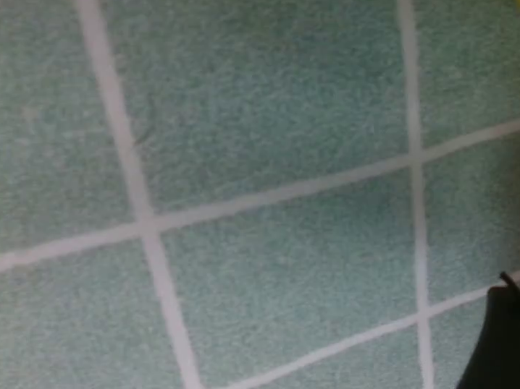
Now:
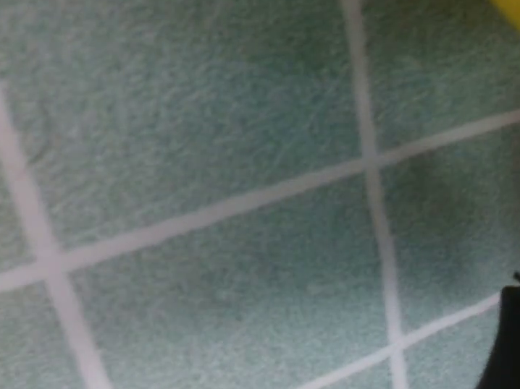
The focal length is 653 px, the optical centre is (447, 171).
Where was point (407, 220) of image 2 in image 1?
[440, 206]
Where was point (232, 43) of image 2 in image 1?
[305, 51]
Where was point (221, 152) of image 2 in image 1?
[289, 142]
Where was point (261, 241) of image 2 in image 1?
[316, 217]
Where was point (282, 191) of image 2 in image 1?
[336, 176]
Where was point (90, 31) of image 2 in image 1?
[192, 39]
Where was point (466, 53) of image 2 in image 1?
[503, 65]
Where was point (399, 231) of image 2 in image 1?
[432, 216]
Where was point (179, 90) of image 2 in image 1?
[259, 89]
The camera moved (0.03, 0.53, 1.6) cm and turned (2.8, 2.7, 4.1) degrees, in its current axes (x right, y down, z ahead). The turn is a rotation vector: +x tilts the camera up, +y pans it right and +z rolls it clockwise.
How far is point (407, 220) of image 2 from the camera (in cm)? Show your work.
Same point in image 1: (440, 206)
Lens distortion: small
Without the rotation = (440, 206) rotated by (-2.8, -2.7, -4.1) degrees = (413, 240)
Shift in y = 240 - 220 = 20 px
Pixels from centre = 240 - 171 = 69 px
Depth = (focal length · move down - pixels from centre · move ahead) / shift = (653 · 0.53 - 69 · 1.6) / 20 = (346.09 - 110.4) / 20 = 235.69 / 20 = 11.8 cm
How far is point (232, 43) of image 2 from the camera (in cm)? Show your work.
Same point in image 1: (305, 51)
Lens distortion: small
Without the rotation = (305, 51) rotated by (-2.8, -2.7, -4.1) degrees = (266, 94)
Shift in y = 94 - 43 = 51 px
Pixels from centre = 94 - 171 = -77 px
Depth = (focal length · move down - pixels from centre · move ahead) / shift = (653 · 0.53 - (-77) · 1.6) / 51 = (346.09 - (-123.2)) / 51 = 469.29 / 51 = 9.2 cm
